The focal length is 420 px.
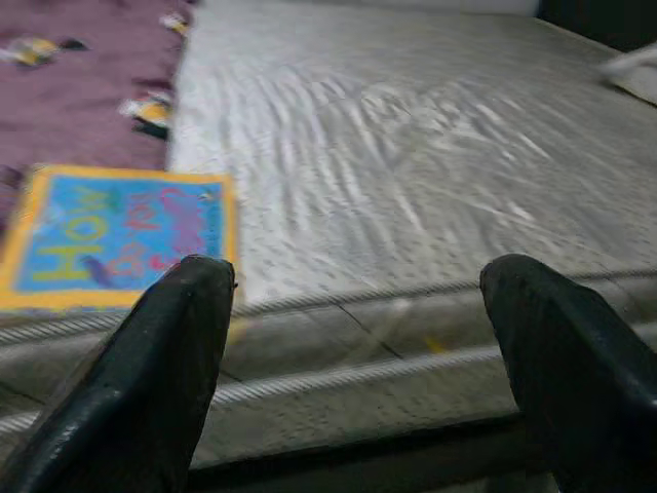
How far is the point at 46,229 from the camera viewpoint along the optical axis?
35.9 centimetres

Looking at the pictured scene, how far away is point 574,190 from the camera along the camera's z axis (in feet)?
1.84

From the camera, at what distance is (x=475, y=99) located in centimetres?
80.5

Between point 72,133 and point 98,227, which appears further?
point 72,133

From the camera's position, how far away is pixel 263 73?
80.2cm

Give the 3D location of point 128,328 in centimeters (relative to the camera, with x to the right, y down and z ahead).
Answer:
(-3.1, 1.3, 6.5)

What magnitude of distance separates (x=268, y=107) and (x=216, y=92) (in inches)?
3.96

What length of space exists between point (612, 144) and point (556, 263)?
402mm

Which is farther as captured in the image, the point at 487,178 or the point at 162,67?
the point at 162,67

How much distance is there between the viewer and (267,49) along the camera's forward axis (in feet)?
3.03

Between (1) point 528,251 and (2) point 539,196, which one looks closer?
(1) point 528,251

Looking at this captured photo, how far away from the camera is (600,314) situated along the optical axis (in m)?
0.07

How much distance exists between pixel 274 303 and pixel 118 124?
356mm

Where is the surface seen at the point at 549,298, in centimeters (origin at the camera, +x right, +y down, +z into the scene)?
(3.9, 1.0, 7.5)

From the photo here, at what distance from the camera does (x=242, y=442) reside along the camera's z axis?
0.41 meters

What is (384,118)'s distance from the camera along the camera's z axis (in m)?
0.69

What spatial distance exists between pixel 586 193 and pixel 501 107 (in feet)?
0.96

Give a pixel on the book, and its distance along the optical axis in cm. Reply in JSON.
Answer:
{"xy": [113, 236], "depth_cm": 37.0}
